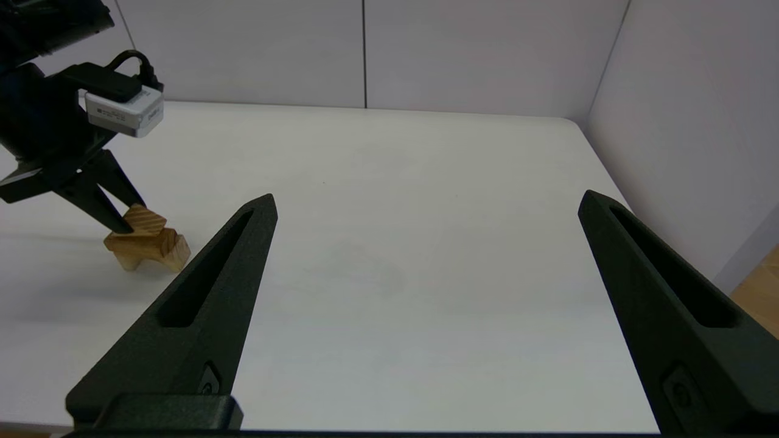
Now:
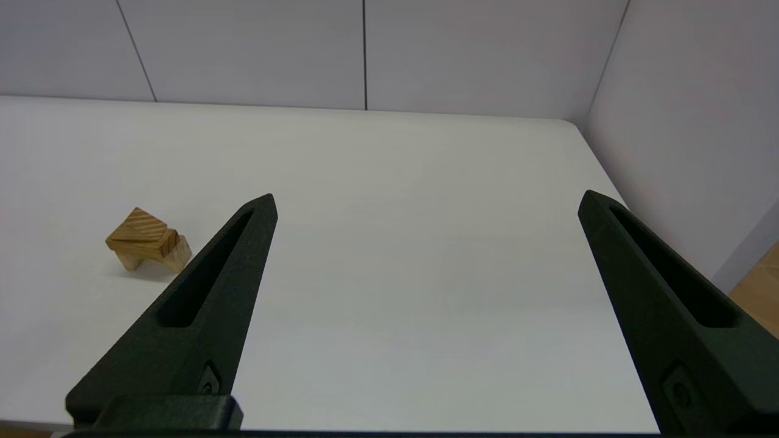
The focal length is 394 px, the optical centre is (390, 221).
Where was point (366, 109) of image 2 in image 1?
[366, 108]
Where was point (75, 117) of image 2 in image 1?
hidden
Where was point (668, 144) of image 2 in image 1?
[669, 143]
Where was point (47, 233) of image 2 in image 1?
[45, 232]
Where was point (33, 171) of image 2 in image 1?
hidden
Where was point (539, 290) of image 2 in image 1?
[540, 290]
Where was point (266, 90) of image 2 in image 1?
[265, 88]
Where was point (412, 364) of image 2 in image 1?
[412, 364]
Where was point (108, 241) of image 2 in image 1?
[106, 241]
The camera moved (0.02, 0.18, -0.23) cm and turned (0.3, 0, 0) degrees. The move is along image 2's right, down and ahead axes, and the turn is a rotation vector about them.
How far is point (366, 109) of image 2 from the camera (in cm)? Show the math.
In image 1: (366, 108)
Lens distortion: small
Without the rotation = (366, 108) rotated by (-0.3, 0, 0) degrees = (366, 110)
Parallax in y = 110 − 109 = 1 px, too small to triangulate
Depth ≈ 70.6 cm
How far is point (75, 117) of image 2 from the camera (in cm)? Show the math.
In image 1: hidden, so can't triangulate
Depth ≈ 67.2 cm
